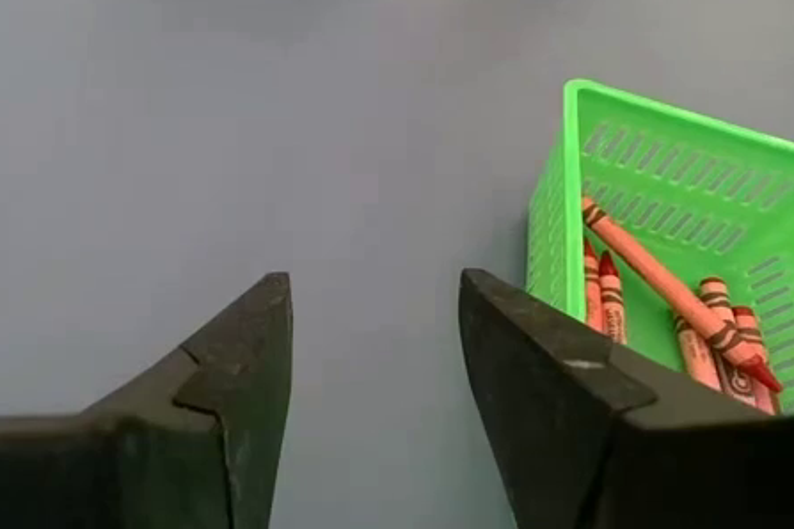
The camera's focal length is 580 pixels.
Which answer, left or right, is the true side of the gripper where the orange crayon at (x=722, y=336) sits in the camera view? right
Within the frame, could more equal-width items be lined up side by side to the right of the green tray at (x=754, y=210) than to its left? no
Which way should a virtual pan shift the view, left or right, so that the green tray at (x=754, y=210) drifts toward the edge? left
